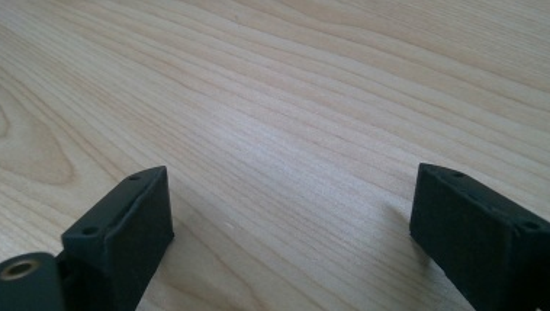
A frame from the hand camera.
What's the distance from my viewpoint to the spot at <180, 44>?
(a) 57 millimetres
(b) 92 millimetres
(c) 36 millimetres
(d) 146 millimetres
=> (d)
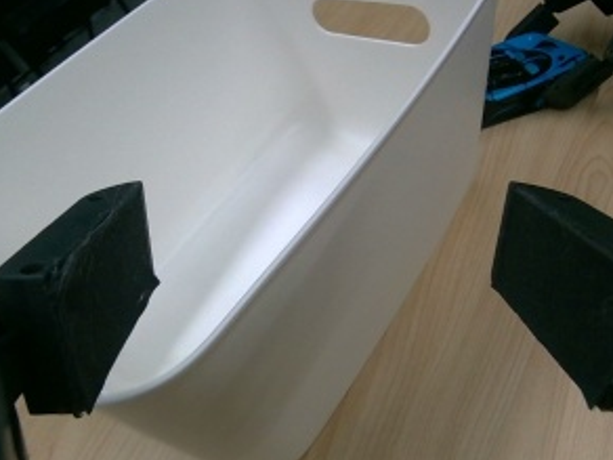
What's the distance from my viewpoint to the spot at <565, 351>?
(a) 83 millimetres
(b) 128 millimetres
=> (a)
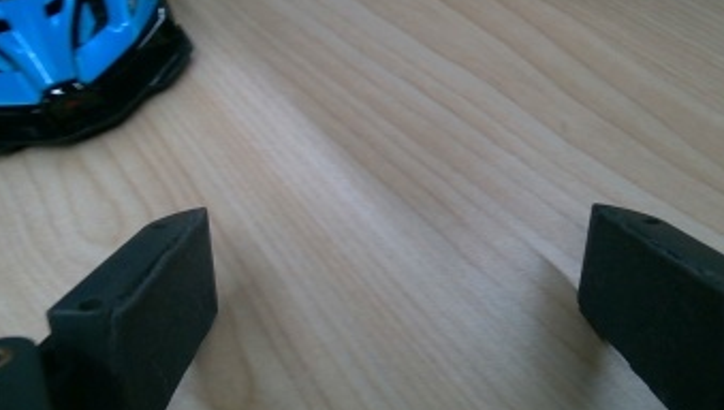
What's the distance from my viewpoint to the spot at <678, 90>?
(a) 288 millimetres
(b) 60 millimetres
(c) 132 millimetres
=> (c)
